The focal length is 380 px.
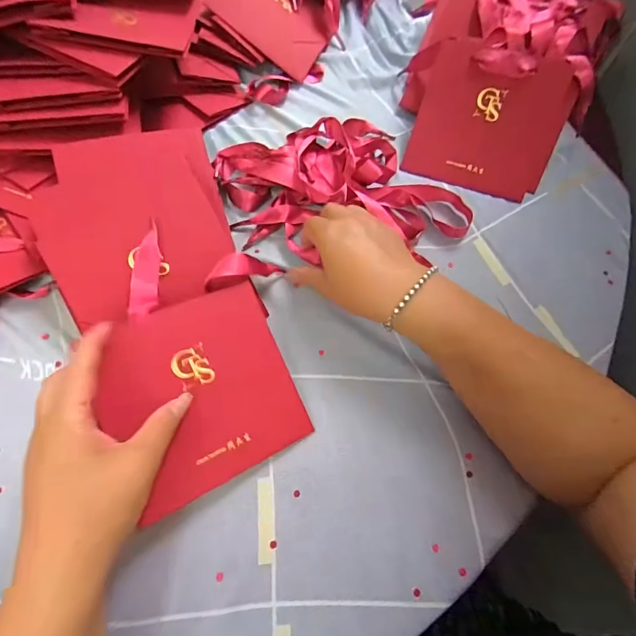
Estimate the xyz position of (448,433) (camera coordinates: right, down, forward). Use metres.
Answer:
(0.109, 0.097, 0.317)

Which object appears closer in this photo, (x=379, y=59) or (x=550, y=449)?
(x=550, y=449)

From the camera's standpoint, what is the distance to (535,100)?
39.9cm

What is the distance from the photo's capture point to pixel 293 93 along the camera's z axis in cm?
48.1

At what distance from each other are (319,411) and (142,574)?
17.0 cm

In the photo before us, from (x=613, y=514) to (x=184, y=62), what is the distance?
22.66 inches

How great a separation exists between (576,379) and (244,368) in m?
0.247

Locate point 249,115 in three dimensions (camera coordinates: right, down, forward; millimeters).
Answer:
(-84, -249, 462)

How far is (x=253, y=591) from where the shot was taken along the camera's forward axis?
0.266 m

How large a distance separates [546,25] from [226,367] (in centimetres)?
47.0

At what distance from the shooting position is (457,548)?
28.3 centimetres

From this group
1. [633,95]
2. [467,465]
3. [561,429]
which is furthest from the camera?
[633,95]

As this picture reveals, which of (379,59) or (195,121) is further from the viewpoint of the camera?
(379,59)

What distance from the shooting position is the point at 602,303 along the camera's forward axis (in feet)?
1.231

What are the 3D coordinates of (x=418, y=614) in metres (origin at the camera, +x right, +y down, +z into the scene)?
(0.073, 0.217, 0.275)

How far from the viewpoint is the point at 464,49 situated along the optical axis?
405mm

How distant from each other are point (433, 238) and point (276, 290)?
17.5 centimetres

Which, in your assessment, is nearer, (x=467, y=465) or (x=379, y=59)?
(x=467, y=465)

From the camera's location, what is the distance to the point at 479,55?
0.402 m

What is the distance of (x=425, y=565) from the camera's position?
278 millimetres

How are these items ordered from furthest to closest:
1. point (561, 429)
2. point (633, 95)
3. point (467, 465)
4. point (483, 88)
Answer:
point (633, 95) > point (483, 88) > point (467, 465) > point (561, 429)

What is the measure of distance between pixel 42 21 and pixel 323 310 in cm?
37.8

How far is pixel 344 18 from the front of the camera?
0.543 meters
